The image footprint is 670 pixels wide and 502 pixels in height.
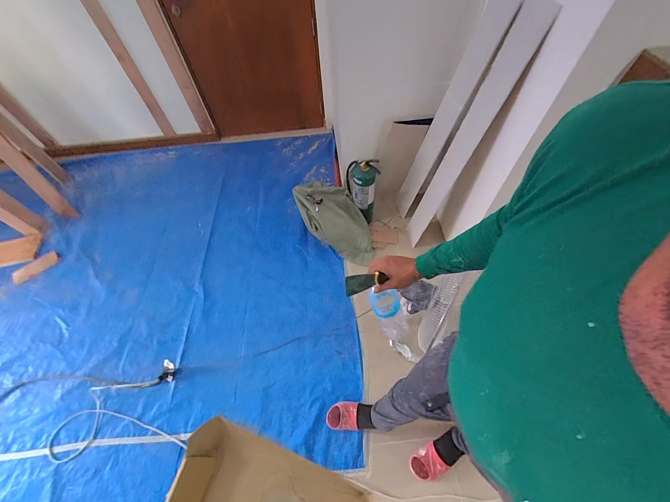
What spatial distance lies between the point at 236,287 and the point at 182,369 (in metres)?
0.515

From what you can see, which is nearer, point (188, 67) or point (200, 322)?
point (200, 322)

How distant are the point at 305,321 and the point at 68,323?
1369mm

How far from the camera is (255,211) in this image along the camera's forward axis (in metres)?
2.039

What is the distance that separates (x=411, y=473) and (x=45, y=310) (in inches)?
86.52

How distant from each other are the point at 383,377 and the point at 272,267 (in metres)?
0.933

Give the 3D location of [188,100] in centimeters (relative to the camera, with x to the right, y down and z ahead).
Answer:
(-122.2, -126.1, 236.0)

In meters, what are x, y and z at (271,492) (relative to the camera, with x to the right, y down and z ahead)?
(-0.103, 0.392, 0.457)

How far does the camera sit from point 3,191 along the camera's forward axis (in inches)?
72.60

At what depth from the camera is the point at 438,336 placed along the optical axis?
107.4cm

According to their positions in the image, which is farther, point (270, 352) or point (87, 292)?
point (87, 292)

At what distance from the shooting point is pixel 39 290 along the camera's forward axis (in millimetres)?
1759

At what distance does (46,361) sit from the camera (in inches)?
59.99

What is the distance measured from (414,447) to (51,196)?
2783mm

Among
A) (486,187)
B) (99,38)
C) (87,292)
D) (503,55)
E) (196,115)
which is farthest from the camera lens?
(196,115)

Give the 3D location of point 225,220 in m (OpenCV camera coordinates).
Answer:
(-0.763, -0.213, 1.971)

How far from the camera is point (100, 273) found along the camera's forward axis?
1746mm

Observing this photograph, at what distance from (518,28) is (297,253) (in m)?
1.460

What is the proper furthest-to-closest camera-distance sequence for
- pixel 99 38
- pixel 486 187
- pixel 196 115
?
pixel 196 115, pixel 99 38, pixel 486 187

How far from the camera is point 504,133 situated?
104.0 cm

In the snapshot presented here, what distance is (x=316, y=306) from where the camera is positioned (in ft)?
5.438

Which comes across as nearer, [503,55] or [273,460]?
[273,460]

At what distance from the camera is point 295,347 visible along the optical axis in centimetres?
153.3
